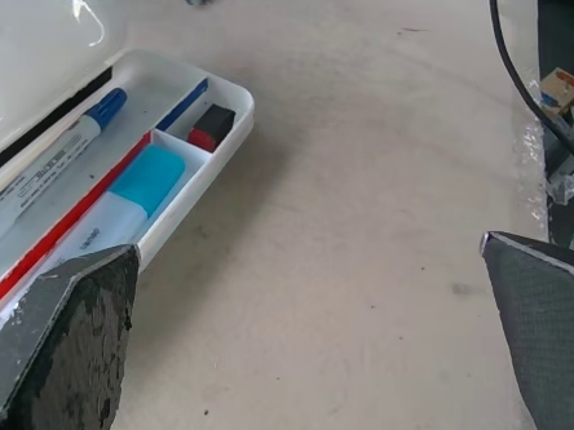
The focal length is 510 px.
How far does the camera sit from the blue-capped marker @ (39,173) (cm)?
22.7 cm
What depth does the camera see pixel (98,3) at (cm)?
27.7 cm
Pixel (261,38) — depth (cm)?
36.5 cm
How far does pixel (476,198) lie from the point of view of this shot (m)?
0.301 m
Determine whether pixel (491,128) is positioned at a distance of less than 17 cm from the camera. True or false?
False
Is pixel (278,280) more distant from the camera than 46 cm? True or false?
False
